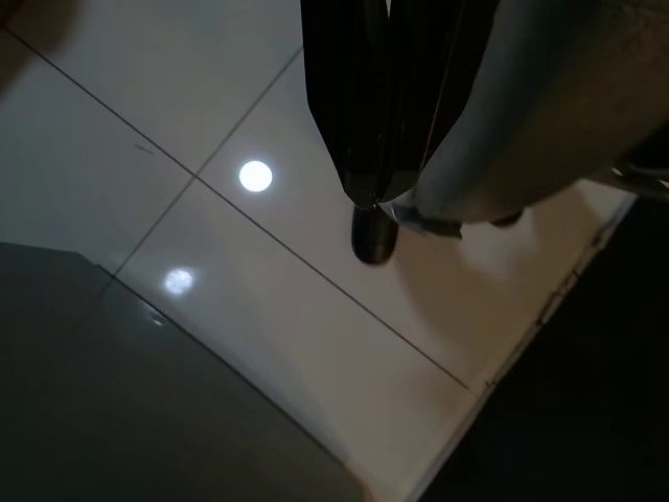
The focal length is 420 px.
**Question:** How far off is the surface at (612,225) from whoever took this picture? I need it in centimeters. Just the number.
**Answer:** 64.8

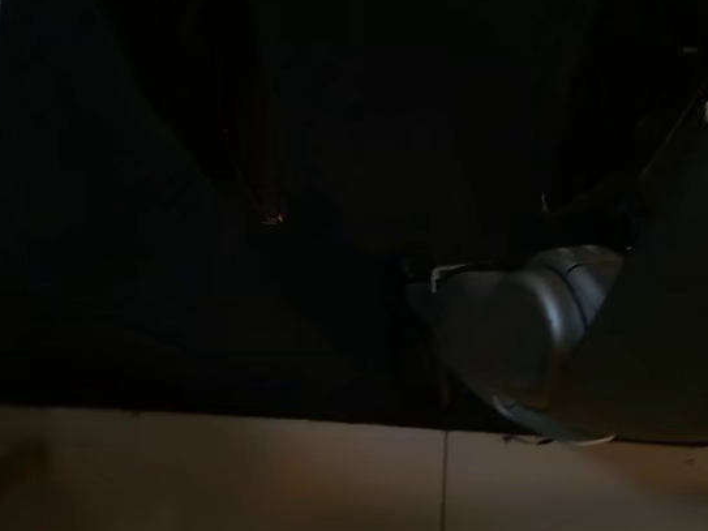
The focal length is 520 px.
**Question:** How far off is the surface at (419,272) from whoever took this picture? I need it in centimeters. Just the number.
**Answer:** 58.9

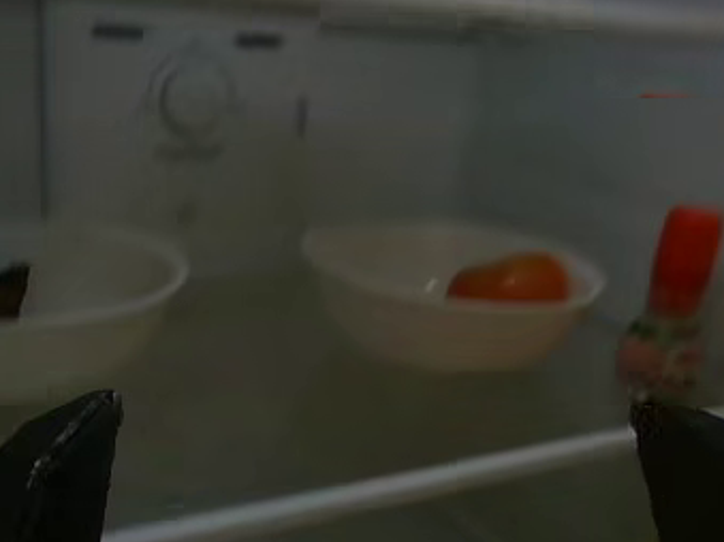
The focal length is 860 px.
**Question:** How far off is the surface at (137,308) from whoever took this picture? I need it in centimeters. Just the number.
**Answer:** 34.9

